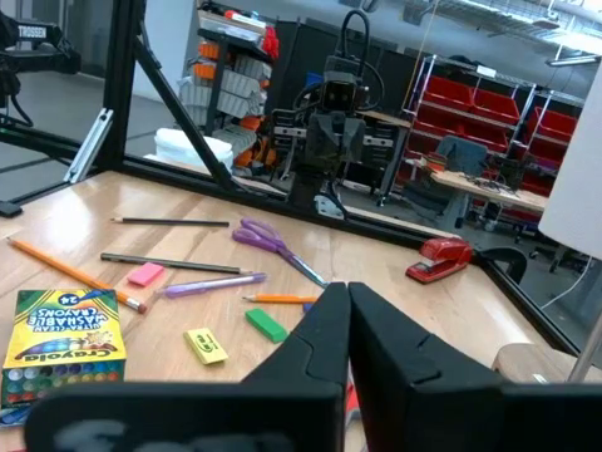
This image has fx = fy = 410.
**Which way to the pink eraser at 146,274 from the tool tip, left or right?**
left

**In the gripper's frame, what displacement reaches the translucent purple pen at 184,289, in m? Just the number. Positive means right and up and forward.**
(-0.138, -0.155, 0.280)

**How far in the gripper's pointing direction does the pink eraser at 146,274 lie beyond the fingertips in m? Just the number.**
0.293

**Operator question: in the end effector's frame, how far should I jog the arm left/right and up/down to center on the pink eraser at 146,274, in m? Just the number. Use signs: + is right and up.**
(-0.182, -0.144)

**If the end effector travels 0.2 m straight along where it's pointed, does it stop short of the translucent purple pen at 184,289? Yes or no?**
Yes.

